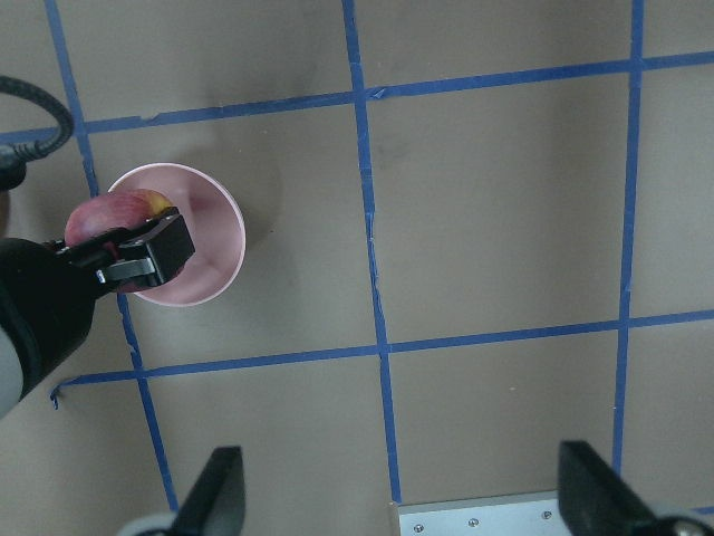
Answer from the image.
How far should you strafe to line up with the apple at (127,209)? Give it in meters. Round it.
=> From here, 0.17 m left.
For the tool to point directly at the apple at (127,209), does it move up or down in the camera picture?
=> Looks like up.
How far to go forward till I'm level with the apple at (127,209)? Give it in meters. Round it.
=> Roughly 0.21 m ahead of the tips.
